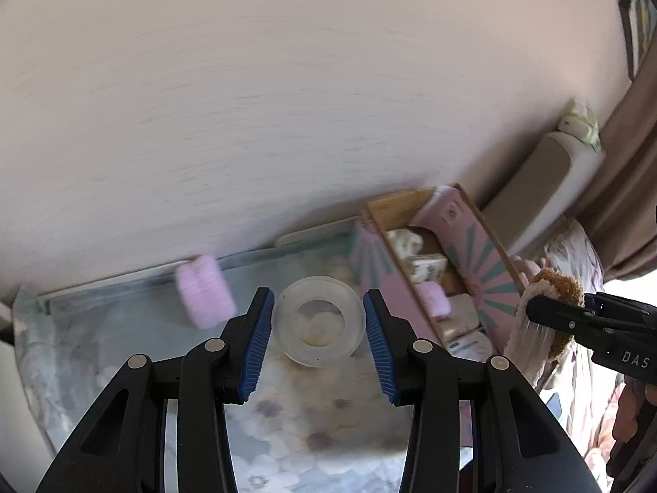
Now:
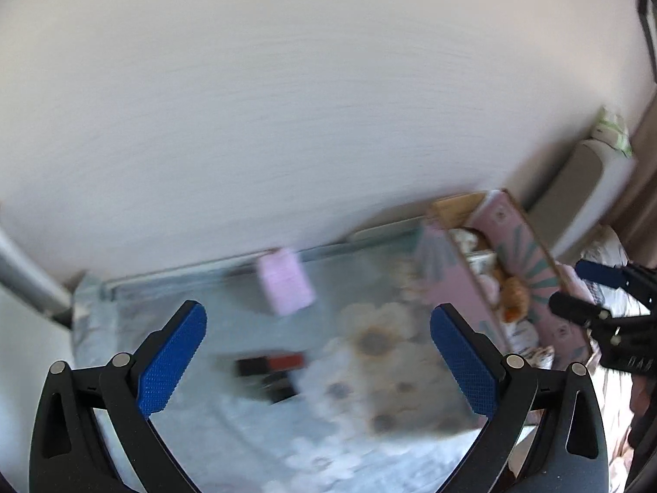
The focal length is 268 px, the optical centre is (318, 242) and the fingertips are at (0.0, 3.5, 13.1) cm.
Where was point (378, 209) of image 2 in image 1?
[305, 211]
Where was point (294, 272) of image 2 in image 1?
[214, 281]
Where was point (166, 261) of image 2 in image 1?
[91, 272]
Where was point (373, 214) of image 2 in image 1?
[300, 216]
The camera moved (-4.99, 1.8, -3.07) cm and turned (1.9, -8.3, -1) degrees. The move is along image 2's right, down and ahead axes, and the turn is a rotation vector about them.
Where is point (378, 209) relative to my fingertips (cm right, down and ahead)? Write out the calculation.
Match in image 1: (305, 211)
Lens distortion: small
Corrected for the turn = (305, 211) rotated by (-1.9, 8.3, 1) degrees = (344, 220)
Shift in x = 344 − 378 = -34 px
Pixels from centre = 344 − 318 = 26 px
Depth = (focal length × move right − pixels from centre × move ahead) / shift = (268 × (-4.99) − 26 × (-3.07)) / (-34) = (-1337.32 − (-79.82)) / (-34) = -1257.5 / (-34) = 37.0 cm
Right of the camera ≈ 8.5 cm
Down from the camera ≈ -4.7 cm
Offset = (right, down, depth) − fingertips = (8.5, -4.7, 37.0) − (0.0, 3.5, 13.1) = (8.5, -8.2, 23.9) cm
Would the fingertips close on that exact spot? no
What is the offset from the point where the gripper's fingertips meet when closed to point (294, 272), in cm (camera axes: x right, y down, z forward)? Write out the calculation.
Match in image 1: (214, 281)
Lens distortion: too large to triangulate
Depth ≈ 34.1 cm
Right of the camera = (x − centre x) × depth / focal length = (294 − 318) × 34.1 / 268 = -3.1 cm
Down from the camera = (y − centre y) × depth / focal length = (272 − 242) × 34.1 / 268 = 3.8 cm
Offset = (right, down, depth) − fingertips = (-3.1, 3.8, 34.1) − (0.0, 3.5, 13.1) = (-3.1, 0.3, 21.0) cm
Would the fingertips close on that exact spot? no
